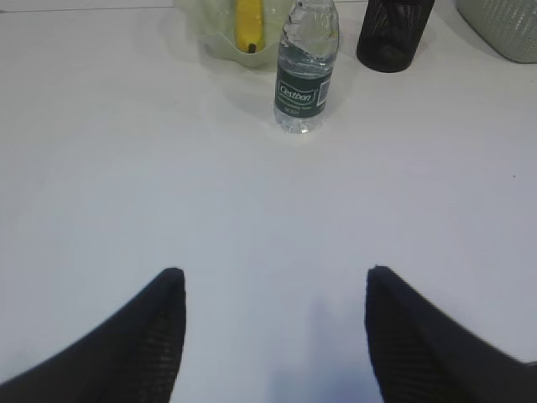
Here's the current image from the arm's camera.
Left or right of the gripper: the bottle seen at column 305, row 72?
Right, as far as I can tell.
Tell me how much farther the gripper must advance to line up with the bottle seen at column 305, row 72. Answer in millimeters.
330 millimetres along the approach axis.
Which way, up or down in the wrist camera picture, should the jaws move so they point straight at the bottle seen at column 305, row 72?
It's up.
